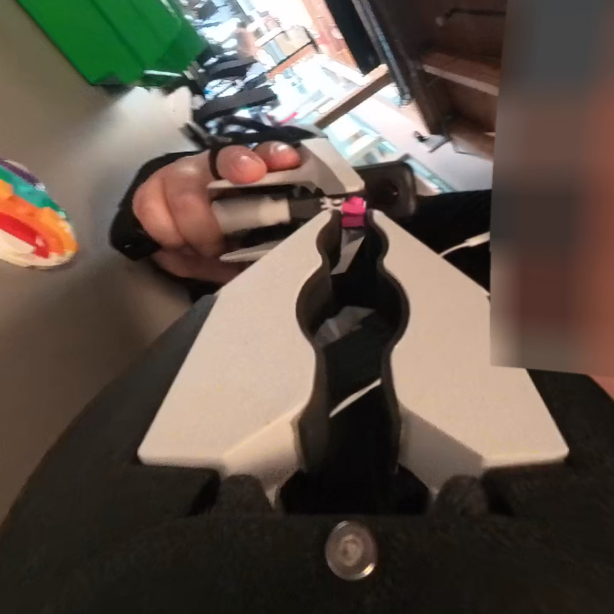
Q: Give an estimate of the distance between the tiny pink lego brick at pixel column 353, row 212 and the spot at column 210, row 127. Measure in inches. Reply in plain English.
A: The tiny pink lego brick at pixel column 353, row 212 and the spot at column 210, row 127 are 130.5 inches apart.
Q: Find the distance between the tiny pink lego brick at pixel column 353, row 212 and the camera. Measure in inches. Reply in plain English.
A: Relative to the camera, the tiny pink lego brick at pixel column 353, row 212 sits at a depth of 5.6 inches.
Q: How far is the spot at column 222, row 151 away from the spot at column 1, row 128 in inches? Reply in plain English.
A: As the crow flies, the spot at column 222, row 151 to the spot at column 1, row 128 is 5.3 inches.
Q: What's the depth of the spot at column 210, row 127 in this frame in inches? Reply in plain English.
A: From the viewpoint of this photo, the spot at column 210, row 127 is 122.4 inches away.
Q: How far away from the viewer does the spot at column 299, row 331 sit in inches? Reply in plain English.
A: In camera coordinates, the spot at column 299, row 331 has a depth of 3.5 inches.
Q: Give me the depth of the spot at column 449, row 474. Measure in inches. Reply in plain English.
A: From the lens, the spot at column 449, row 474 is about 2.7 inches away.
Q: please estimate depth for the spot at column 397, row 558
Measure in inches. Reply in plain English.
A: The spot at column 397, row 558 sits 2.1 inches from the camera.
